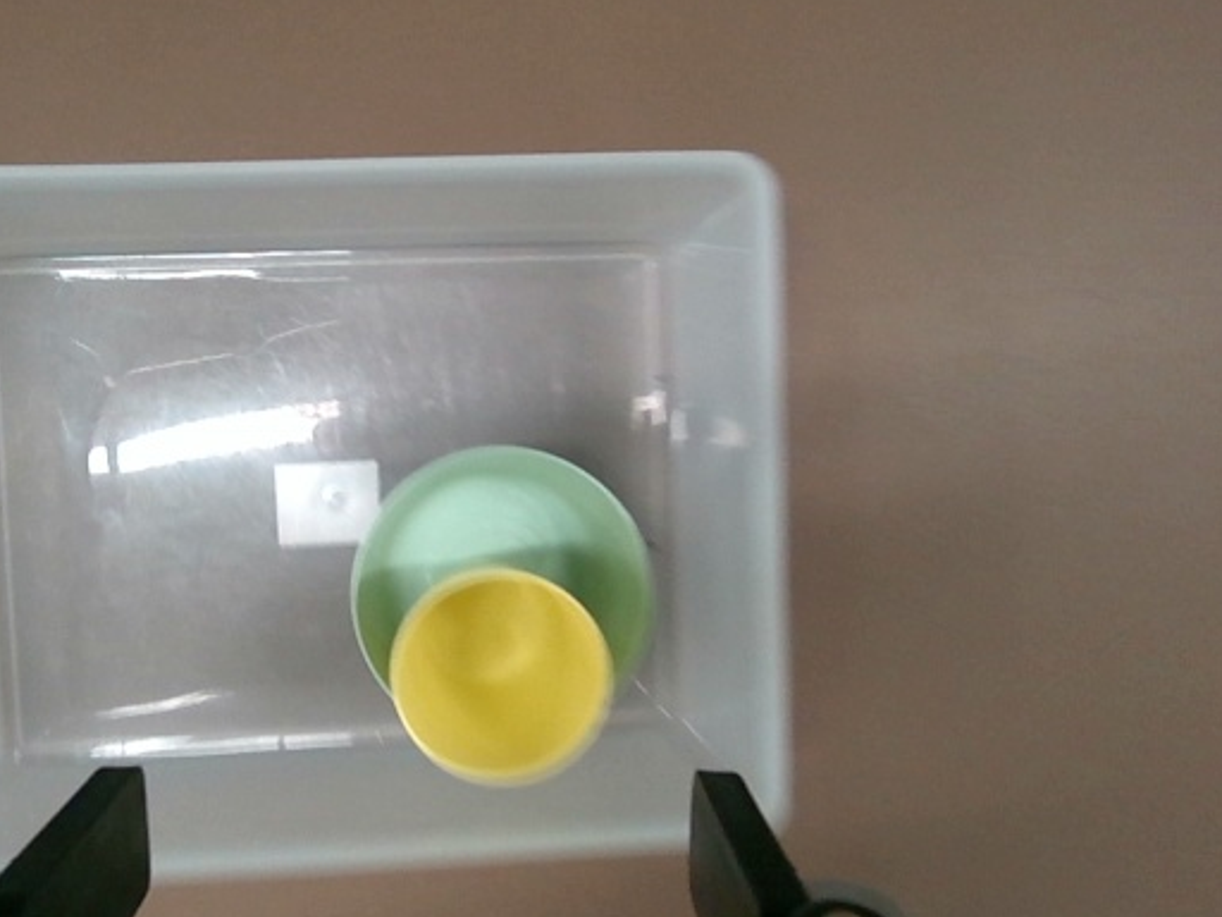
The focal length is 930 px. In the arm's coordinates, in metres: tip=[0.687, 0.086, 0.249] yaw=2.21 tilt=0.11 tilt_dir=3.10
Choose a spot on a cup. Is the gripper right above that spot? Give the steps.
Cup: pixel (500, 674)
Where the gripper would land: (418, 646)
Offset right in the picture ≈ 0.032 m
Offset up in the picture ≈ -0.016 m
Picture right, in the arm's axes = (cos(yaw), sin(yaw)) = (cos(2.21), sin(2.21)) = (-0.597, 0.803)
Picture up, in the arm's axes = (-sin(yaw), cos(yaw)) = (-0.803, -0.597)
Move = offset right · picture right + offset up · picture up = 0.032 · (-0.597, 0.803) + (-0.016) · (-0.803, -0.597) = (-0.006, 0.035) m
Target = tip + move = (0.687, 0.086) + (-0.006, 0.035) = (0.681, 0.121) m
Length of the move = √((-0.006)² + 0.035²) = 0.036 m
Lined up (within 0.02 m)? 0.036 ≥ 0.02, so no
